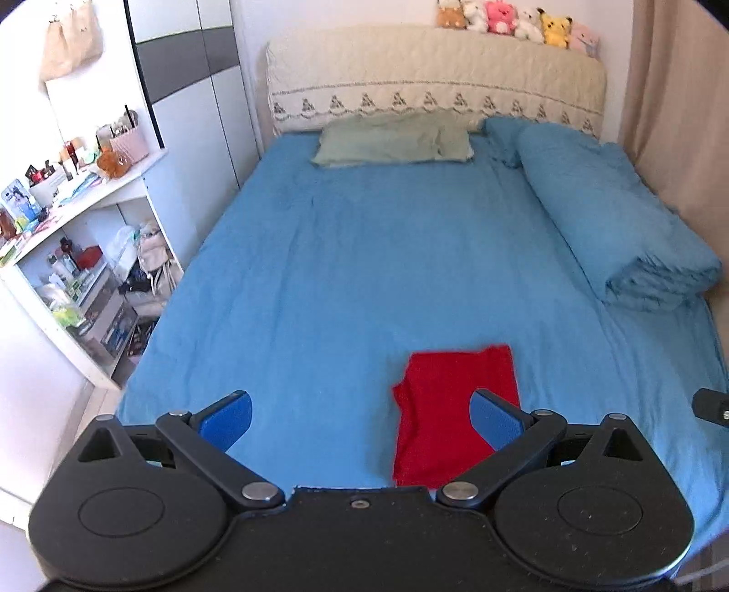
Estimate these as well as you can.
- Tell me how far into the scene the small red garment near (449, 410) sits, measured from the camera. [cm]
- 56.4 centimeters
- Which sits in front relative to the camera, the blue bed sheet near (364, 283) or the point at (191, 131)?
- the blue bed sheet near (364, 283)
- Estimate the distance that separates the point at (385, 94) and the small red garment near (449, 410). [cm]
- 149.5 centimeters
